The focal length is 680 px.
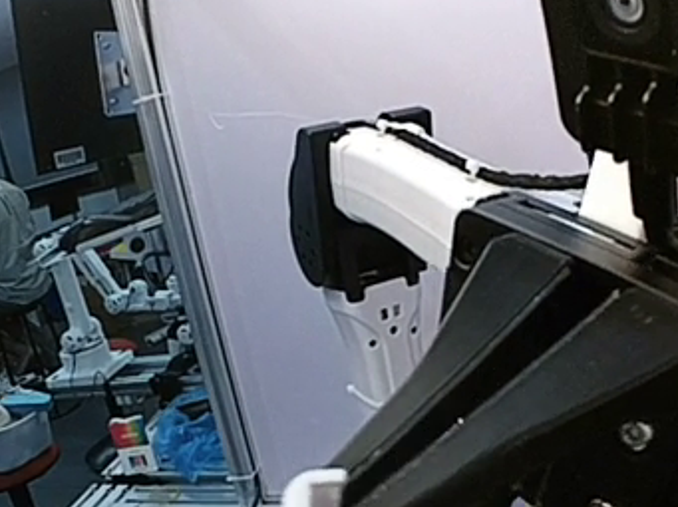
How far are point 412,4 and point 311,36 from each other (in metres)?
0.11

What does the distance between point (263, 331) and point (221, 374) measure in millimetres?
78

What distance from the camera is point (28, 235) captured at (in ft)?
10.43

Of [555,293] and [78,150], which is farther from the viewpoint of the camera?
[78,150]

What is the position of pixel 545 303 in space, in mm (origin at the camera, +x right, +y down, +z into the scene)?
(40, 9, 127)

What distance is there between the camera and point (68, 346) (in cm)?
132.1

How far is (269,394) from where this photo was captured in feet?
2.63

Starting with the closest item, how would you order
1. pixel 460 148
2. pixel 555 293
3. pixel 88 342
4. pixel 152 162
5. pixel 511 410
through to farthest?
pixel 511 410 < pixel 555 293 < pixel 460 148 < pixel 152 162 < pixel 88 342

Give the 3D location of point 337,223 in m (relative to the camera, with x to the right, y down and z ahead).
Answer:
(-0.001, -0.020, 0.453)

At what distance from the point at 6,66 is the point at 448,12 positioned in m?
3.74

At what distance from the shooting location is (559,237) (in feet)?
0.47

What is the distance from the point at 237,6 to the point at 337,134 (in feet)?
1.14

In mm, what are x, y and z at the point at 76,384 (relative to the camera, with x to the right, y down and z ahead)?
(-548, 269, 1318)

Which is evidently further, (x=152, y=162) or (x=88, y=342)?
(x=88, y=342)

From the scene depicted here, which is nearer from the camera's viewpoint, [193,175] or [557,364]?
[557,364]

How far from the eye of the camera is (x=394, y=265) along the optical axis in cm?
48.0

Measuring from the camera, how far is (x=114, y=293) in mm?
1310

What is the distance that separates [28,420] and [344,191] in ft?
5.42

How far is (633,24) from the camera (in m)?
0.10

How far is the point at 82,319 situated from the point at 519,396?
4.469 feet

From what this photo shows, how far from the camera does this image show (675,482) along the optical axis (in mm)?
133

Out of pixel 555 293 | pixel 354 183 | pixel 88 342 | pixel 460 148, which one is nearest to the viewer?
pixel 555 293

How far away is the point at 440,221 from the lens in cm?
34.1
